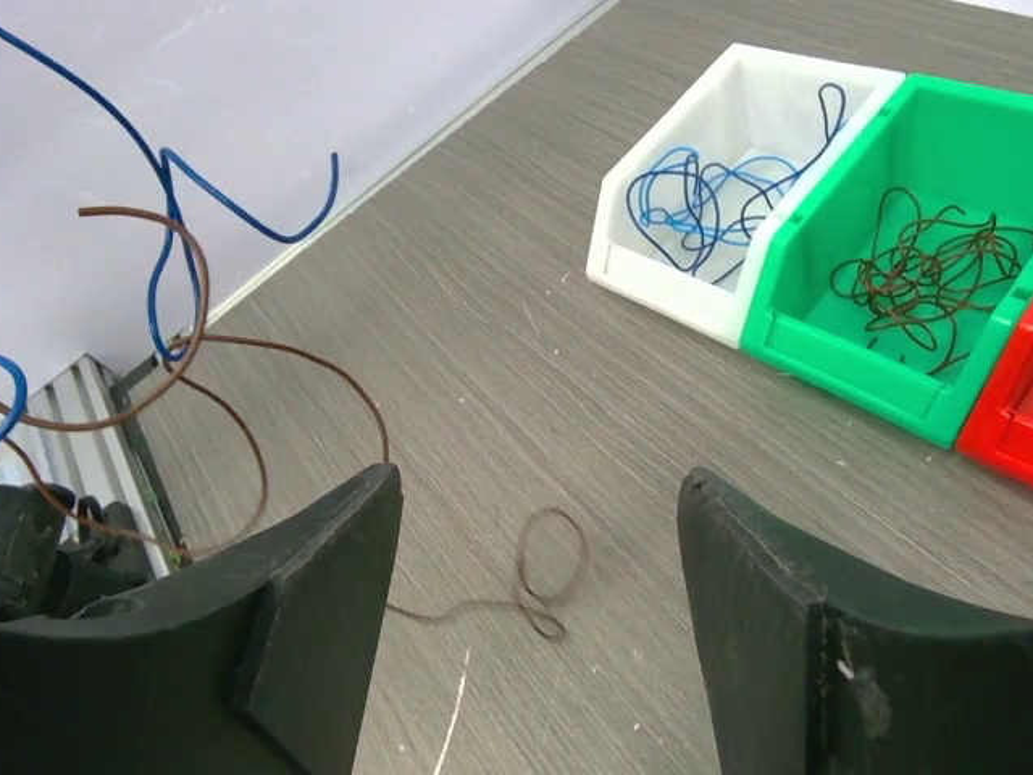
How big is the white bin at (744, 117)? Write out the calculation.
True span ~ 18.7 cm
Opposite edges: (644, 305), (798, 56)
Span in the image = sqrt((798 - 644)**2 + (305 - 56)**2) = 293 px
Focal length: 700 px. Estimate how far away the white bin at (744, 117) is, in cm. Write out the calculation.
Depth = focal length * true span / span in the image = 700 * 18.7 / 293 = 44.7 cm
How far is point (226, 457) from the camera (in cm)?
53.5
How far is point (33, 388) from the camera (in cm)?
66.2
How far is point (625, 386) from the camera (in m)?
0.445
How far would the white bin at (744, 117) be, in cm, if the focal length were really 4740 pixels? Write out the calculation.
Depth = focal length * true span / span in the image = 4740 * 18.7 / 293 = 302.5 cm
